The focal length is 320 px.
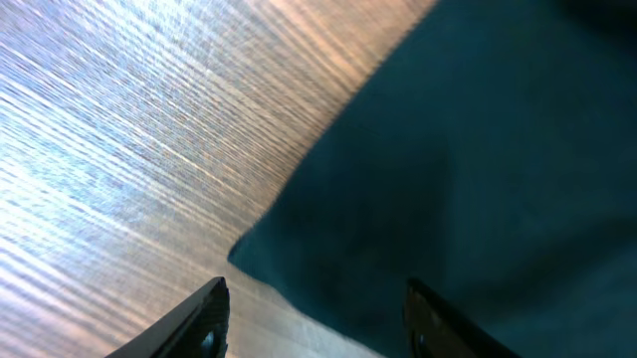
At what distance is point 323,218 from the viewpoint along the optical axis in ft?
0.440

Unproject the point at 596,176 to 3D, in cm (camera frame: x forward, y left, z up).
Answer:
(14.7, -12.8, 0.2)

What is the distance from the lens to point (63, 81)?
0.346 ft

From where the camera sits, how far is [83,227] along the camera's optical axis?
119 millimetres

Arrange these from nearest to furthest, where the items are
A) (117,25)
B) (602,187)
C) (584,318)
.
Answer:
(117,25), (602,187), (584,318)

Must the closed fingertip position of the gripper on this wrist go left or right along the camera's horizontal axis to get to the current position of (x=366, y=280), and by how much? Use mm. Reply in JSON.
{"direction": "right", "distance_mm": 23}

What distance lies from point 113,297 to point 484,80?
0.562 ft

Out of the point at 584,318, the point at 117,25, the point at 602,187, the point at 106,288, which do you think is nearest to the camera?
the point at 117,25

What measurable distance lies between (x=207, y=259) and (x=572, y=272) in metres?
0.176

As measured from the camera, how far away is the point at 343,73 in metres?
0.118

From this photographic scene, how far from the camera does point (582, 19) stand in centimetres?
12.5

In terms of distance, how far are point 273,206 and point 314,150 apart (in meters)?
0.027

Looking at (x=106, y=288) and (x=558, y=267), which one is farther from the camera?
(x=558, y=267)

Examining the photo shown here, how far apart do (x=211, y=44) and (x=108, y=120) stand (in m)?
0.044

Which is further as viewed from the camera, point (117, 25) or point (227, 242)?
point (227, 242)

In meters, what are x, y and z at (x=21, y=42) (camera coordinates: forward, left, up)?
(0.101, 0.094, 0.044)

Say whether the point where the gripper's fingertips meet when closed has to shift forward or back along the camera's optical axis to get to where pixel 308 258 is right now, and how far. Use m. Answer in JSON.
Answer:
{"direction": "forward", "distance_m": 0.042}

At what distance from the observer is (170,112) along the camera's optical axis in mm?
113

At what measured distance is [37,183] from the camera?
0.370 feet

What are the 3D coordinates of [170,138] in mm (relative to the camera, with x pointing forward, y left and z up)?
(115, 53, 15)

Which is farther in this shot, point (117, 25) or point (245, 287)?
point (245, 287)

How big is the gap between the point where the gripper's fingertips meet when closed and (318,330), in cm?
6.3

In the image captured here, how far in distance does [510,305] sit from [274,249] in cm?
12.4

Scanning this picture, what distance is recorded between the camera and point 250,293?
0.137 meters

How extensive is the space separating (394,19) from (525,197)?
0.322 feet

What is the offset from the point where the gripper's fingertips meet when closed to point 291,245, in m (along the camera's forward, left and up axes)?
(0.039, 0.011, 0.007)

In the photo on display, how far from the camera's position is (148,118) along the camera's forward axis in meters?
0.112
